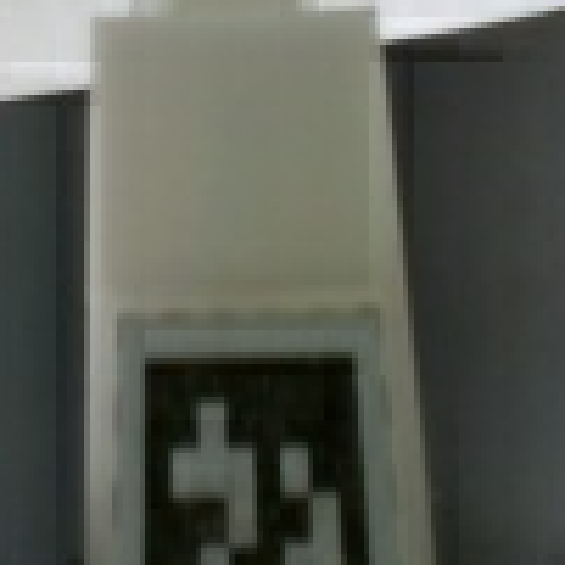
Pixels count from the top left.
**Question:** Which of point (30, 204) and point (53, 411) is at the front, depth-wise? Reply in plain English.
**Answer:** Checking point (30, 204) against point (53, 411), the one with less depth is point (30, 204).

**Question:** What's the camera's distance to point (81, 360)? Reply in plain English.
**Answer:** Relative to the camera, point (81, 360) sits at a depth of 28.4 centimeters.

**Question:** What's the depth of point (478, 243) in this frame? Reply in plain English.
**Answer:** Point (478, 243) has a depth from the camera of 26.8 centimeters.

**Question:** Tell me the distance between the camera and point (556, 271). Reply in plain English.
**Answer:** Seen from the camera, point (556, 271) lies at a depth of 27.7 centimeters.

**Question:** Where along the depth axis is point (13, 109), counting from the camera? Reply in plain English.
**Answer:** The distance from the camera to point (13, 109) comes out to 22.5 centimeters.

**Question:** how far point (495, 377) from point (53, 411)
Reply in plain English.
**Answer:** The direct distance between point (495, 377) and point (53, 411) works out to 14.9 centimeters.

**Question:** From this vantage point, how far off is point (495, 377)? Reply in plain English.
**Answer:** The estimated depth of point (495, 377) from the camera is 30.5 centimeters.

